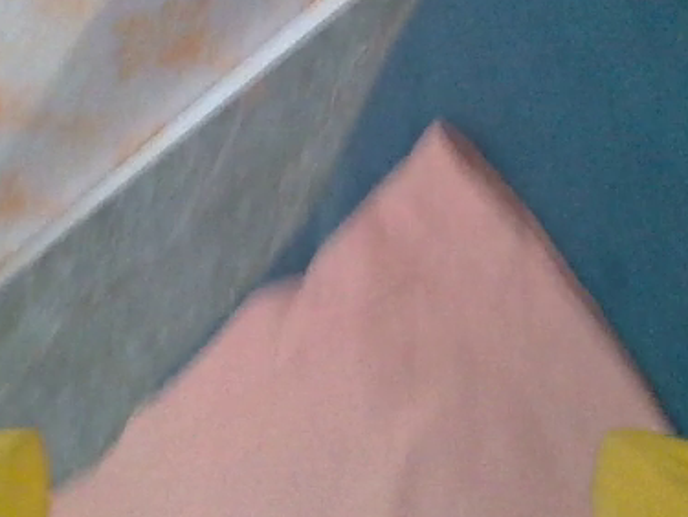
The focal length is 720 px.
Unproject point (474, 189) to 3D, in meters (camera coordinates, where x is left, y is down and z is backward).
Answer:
(-0.037, -0.020, -0.207)

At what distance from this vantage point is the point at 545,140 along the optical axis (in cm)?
20.3

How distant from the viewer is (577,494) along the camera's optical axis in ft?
0.66

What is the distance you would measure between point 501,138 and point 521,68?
2.1cm

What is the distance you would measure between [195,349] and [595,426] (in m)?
0.21

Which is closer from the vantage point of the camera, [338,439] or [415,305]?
[415,305]

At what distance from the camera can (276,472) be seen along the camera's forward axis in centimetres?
26.3

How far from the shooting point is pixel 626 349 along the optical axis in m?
0.20

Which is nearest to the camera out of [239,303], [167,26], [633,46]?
[633,46]

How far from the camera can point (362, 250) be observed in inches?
8.79

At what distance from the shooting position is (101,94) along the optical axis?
1.092ft

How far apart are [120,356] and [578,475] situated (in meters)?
0.25

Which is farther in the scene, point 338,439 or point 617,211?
point 338,439

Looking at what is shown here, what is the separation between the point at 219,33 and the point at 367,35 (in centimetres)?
7.2

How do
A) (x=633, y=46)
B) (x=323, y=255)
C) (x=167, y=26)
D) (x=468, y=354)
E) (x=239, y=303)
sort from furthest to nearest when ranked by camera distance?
(x=239, y=303) → (x=167, y=26) → (x=323, y=255) → (x=468, y=354) → (x=633, y=46)

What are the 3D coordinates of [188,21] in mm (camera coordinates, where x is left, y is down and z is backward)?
(70, -107, -312)

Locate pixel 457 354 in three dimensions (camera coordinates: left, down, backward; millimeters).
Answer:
(-33, 28, -213)

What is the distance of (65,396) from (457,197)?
279mm

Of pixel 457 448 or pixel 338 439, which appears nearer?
pixel 457 448

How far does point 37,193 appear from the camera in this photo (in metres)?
0.39

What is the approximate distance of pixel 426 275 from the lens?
21.5 cm

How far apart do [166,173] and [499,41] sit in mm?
210

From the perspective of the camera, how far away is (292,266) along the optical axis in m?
0.27
